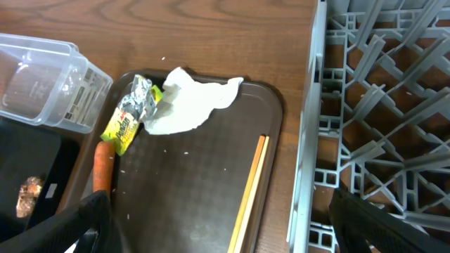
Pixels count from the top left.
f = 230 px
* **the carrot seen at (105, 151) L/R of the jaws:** left
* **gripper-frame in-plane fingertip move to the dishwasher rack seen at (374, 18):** right by 17.2 centimetres, up by 7.5 centimetres
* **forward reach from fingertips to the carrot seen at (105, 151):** 23.0 centimetres
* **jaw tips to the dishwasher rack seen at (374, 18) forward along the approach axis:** 21.6 centimetres
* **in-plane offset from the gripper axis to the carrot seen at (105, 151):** left by 18.3 centimetres, down by 11.2 centimetres
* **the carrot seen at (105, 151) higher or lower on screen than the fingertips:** higher
